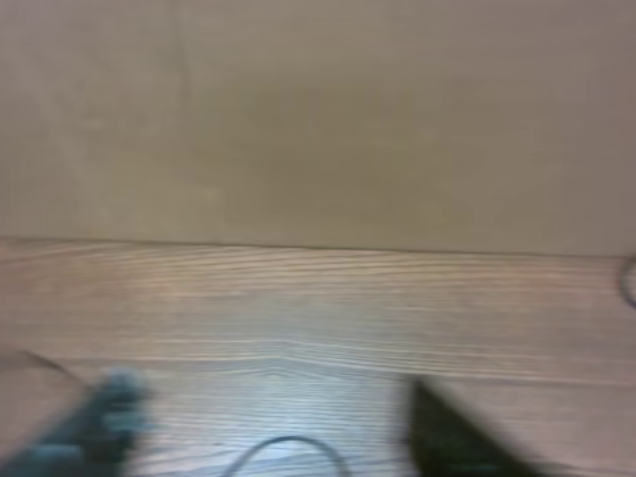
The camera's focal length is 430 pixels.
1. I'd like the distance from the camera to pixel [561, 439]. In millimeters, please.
around 495 millimeters
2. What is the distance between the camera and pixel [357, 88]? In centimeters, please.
around 37.4 centimeters
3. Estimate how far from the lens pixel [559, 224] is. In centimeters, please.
around 55.8 centimeters
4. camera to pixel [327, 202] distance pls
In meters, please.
around 0.511 meters
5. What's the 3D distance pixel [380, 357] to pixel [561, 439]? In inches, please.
around 8.2 inches
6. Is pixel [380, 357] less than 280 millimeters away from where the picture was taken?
nope
